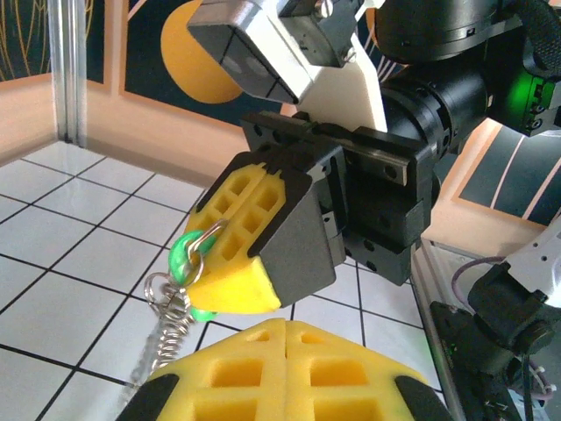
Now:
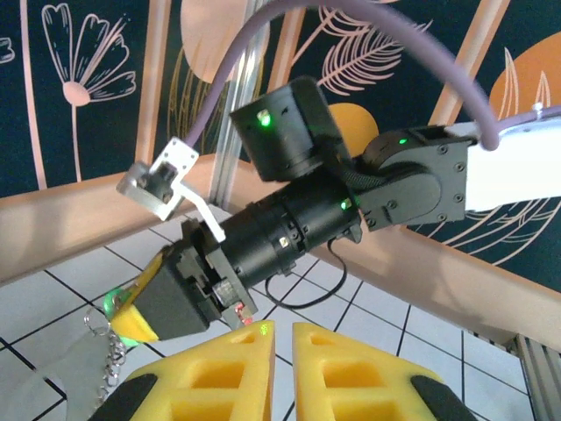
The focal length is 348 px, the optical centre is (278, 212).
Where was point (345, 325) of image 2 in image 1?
hidden
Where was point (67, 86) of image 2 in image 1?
out of view
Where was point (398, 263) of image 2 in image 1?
hidden
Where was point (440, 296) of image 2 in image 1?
hidden
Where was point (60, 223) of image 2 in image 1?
out of view
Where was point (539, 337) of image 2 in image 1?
hidden
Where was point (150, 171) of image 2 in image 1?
moved
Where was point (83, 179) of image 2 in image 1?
out of view
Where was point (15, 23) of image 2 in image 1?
out of view
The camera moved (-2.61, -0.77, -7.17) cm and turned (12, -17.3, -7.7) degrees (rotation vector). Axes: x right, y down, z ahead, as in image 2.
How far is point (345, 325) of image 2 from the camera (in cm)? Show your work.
Match in image 1: hidden, so can't triangulate
Depth by eye ≈ 57.1 cm
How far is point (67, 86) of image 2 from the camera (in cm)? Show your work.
Match in image 1: out of view, so can't triangulate
Depth by eye ≈ 46.2 cm
